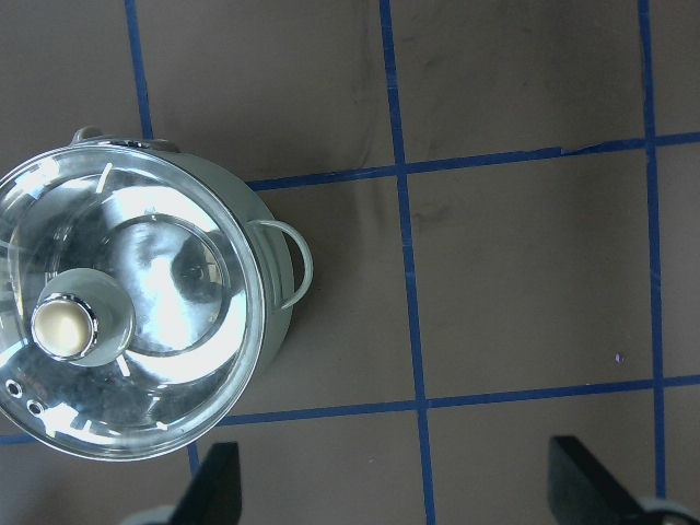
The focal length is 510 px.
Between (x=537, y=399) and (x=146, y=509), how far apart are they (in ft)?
1.396

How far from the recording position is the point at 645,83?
1.525 feet

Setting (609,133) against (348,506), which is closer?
(609,133)

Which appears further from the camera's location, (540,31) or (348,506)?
(348,506)

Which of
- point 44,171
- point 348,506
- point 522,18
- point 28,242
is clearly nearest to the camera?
point 44,171

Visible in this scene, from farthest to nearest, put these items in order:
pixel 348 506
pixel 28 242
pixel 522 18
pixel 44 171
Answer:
pixel 348 506, pixel 522 18, pixel 28 242, pixel 44 171

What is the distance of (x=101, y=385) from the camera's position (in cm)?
41.1

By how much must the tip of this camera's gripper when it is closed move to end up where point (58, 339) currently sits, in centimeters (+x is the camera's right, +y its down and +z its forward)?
(-19.8, -1.0, 15.6)

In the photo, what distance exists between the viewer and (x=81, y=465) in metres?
0.534

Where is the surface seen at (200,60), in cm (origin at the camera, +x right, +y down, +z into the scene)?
(-14.8, -18.8, 47.8)

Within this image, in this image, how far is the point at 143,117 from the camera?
19.17 inches

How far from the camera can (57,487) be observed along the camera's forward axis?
538 millimetres

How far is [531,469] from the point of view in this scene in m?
0.514

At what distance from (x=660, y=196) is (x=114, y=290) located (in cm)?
47.7

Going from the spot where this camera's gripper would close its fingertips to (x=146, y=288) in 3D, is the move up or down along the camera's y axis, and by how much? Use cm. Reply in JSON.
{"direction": "up", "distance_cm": 3.5}

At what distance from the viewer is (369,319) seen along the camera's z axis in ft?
1.647

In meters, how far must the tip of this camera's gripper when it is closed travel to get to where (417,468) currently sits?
0.394

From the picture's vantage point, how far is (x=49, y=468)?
53.6 centimetres

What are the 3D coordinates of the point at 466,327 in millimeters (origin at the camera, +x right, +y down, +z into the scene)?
(108, 68, 499)

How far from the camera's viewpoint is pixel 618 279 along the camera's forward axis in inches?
19.18

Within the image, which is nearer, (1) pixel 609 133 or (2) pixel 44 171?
(2) pixel 44 171

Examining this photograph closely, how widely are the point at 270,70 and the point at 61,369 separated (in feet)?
1.043

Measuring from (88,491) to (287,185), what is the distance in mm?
391

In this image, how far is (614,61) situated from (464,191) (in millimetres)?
179

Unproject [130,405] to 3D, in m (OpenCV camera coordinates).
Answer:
(-0.182, 0.118, 0.407)

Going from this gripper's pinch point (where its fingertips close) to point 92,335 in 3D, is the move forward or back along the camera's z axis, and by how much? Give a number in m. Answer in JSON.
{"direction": "forward", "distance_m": 0.158}

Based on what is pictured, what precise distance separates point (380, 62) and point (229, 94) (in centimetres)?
14.6
